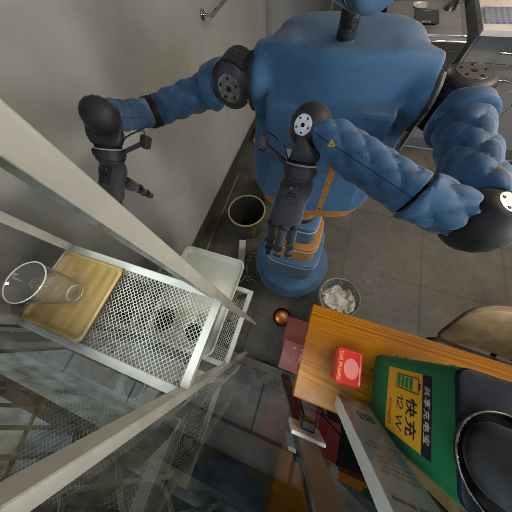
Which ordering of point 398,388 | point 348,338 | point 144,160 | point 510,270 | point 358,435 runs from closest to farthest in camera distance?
1. point 358,435
2. point 398,388
3. point 348,338
4. point 144,160
5. point 510,270

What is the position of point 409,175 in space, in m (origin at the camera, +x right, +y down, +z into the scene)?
(0.215, -0.113, 0.275)

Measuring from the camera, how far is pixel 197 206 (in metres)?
1.693

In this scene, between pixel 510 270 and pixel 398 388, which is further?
pixel 510 270

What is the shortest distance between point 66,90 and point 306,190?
93.6 centimetres

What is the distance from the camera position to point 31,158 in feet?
0.335

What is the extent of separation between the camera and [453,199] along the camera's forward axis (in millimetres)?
263

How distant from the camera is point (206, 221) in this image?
6.219ft

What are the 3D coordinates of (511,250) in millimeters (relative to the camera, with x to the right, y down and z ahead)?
(2105, -45, 1616)

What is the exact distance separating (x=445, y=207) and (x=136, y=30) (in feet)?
4.364

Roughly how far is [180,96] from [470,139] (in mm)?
669

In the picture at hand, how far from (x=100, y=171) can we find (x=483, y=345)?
56.90 inches

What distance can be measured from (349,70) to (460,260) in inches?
77.96

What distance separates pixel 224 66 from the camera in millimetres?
462

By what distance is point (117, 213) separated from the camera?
0.515 ft

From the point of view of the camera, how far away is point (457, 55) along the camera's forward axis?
1.406 m

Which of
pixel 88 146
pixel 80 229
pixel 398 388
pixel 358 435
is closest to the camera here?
pixel 358 435

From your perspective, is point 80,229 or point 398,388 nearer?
point 398,388

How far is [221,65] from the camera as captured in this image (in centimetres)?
46.4

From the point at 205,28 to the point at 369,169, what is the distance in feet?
5.476

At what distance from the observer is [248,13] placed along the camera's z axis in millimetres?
1644

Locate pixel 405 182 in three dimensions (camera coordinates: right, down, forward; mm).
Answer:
(212, -104, 278)

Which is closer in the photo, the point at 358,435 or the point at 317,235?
the point at 358,435
